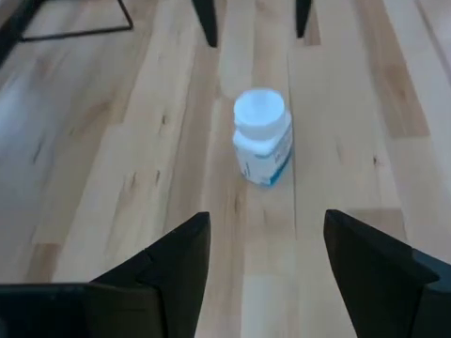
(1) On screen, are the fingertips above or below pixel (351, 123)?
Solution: Below.
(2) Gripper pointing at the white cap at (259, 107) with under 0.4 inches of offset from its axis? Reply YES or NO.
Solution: NO.
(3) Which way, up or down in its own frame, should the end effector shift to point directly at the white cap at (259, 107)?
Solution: Up.
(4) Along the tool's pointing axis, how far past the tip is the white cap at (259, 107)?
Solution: 13.8 centimeters.
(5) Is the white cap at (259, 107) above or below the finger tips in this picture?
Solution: Above.
